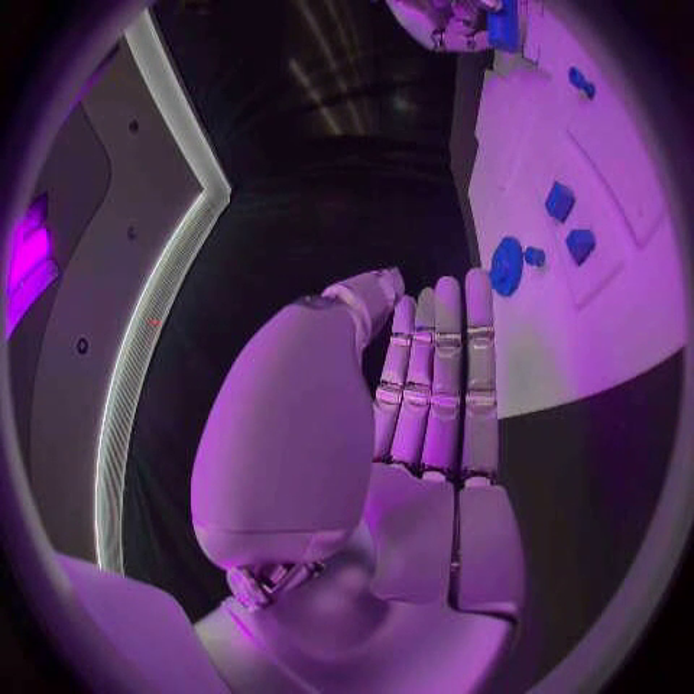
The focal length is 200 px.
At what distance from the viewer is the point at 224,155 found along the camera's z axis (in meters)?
1.334

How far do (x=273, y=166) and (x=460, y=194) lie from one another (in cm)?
175.3

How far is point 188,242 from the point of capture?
3.524 ft

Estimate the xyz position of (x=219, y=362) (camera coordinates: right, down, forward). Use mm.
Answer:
(-637, 63, 827)

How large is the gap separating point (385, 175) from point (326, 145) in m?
0.569

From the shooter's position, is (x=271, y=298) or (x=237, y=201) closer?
(x=271, y=298)

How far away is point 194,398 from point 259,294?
54.5cm

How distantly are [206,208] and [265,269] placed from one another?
980 millimetres

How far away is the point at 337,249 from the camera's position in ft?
3.138

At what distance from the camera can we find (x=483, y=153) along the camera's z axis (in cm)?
21.9

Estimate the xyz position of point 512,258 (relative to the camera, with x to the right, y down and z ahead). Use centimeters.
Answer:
(18.3, -7.9, 16.5)

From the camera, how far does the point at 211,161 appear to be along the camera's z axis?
1.259 m

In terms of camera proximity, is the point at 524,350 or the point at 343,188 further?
the point at 343,188

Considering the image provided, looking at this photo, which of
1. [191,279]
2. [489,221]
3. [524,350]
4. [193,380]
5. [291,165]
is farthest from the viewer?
[291,165]

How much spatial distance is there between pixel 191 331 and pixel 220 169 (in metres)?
1.433

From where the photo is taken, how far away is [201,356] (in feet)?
2.773

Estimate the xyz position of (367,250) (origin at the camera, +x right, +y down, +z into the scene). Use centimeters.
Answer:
(9.1, -38.0, 92.6)

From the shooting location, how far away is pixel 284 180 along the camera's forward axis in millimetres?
1325

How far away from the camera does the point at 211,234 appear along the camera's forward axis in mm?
1223

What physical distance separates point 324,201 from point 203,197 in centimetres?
112.5

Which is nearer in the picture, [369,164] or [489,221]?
[489,221]

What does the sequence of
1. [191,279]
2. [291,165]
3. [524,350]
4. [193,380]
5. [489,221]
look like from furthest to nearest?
[291,165] → [191,279] → [193,380] → [489,221] → [524,350]

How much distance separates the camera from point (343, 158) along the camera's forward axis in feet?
4.171
